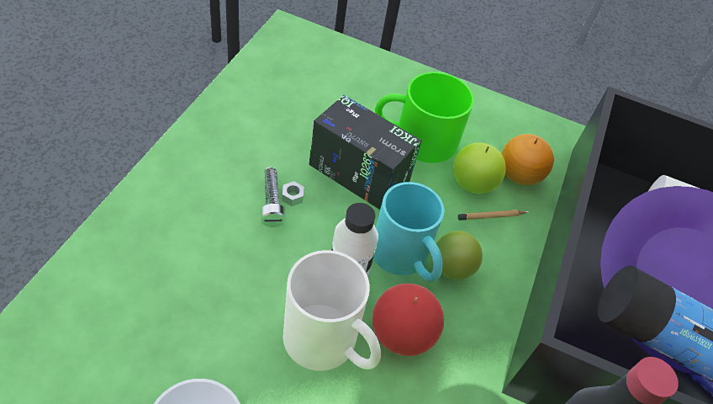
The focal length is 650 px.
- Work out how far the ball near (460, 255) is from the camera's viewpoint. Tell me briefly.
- The depth at the ball near (460, 255) is 73.1 cm.
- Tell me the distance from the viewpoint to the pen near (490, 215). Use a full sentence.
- The range from the camera to the pen near (490, 215) is 83.0 cm.
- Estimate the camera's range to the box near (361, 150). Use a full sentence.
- The estimated depth of the box near (361, 150) from the camera is 77.0 cm.
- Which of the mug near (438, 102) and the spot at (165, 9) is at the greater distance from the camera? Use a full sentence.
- Comparing the spot at (165, 9) and the mug near (438, 102), the more distant object is the spot at (165, 9).
